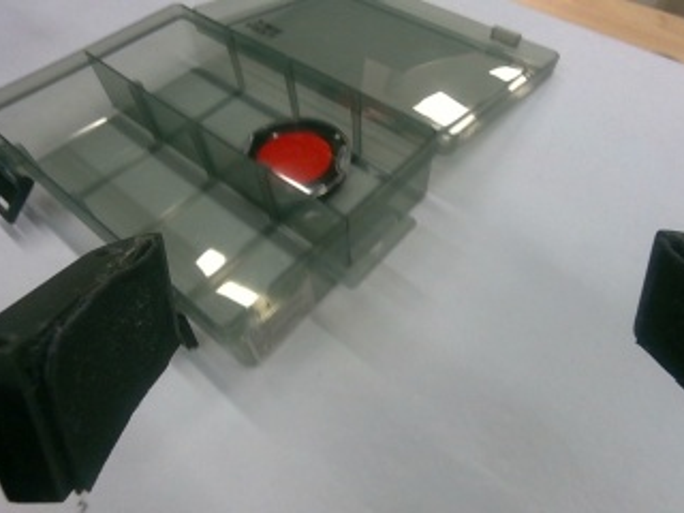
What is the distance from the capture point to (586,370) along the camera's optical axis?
18.3 cm

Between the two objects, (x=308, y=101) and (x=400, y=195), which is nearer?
(x=400, y=195)

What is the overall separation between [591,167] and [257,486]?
22.6 cm

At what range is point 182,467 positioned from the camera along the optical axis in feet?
0.575

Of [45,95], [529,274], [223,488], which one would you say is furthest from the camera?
[45,95]

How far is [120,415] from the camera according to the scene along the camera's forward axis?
69mm

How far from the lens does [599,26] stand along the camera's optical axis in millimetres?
342

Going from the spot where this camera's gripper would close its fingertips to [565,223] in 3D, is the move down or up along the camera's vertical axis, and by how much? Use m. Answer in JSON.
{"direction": "up", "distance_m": 0.023}

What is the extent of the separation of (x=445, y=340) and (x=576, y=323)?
58 millimetres

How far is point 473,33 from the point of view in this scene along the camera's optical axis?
31.8 centimetres

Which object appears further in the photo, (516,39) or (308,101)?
(516,39)

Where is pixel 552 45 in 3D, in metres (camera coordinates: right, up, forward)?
(0.148, 0.148, 0.316)

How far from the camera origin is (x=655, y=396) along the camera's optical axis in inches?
6.82

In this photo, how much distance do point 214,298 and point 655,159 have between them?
244mm

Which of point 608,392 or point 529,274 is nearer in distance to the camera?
point 608,392

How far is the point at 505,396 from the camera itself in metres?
0.180

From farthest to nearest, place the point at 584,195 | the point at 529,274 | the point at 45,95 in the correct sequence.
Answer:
the point at 45,95 → the point at 584,195 → the point at 529,274

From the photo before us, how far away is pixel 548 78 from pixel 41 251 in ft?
1.017

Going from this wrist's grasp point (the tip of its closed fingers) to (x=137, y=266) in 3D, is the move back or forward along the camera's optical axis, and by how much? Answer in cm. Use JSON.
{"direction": "back", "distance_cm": 3.6}

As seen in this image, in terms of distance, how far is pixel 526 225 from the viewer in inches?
8.95

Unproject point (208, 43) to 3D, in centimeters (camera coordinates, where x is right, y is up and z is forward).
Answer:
(-8.6, 13.9, 30.7)

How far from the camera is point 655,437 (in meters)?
0.165

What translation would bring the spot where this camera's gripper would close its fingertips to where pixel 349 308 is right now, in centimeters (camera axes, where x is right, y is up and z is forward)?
(-1.2, -1.7, 9.7)

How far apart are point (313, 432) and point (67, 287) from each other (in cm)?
13.0

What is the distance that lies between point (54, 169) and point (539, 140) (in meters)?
0.277

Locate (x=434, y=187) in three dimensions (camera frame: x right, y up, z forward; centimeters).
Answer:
(5.0, 3.7, 24.7)

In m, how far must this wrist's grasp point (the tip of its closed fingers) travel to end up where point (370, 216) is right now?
0.094
